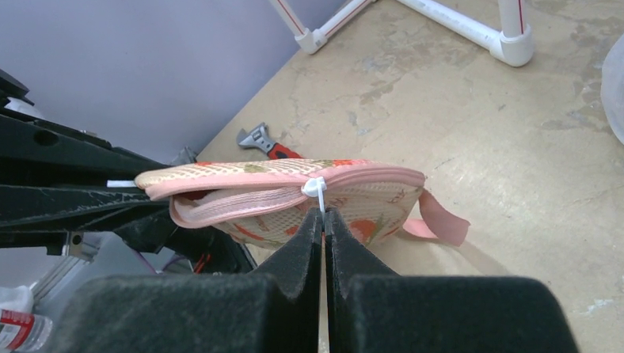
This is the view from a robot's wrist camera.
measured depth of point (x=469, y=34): 47.1cm
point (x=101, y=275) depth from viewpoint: 71.1cm
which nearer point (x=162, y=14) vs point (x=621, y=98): point (x=621, y=98)
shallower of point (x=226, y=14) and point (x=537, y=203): point (x=537, y=203)
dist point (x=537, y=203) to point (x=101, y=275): 77.5cm
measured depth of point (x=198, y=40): 68.9cm
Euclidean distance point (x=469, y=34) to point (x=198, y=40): 50.1cm
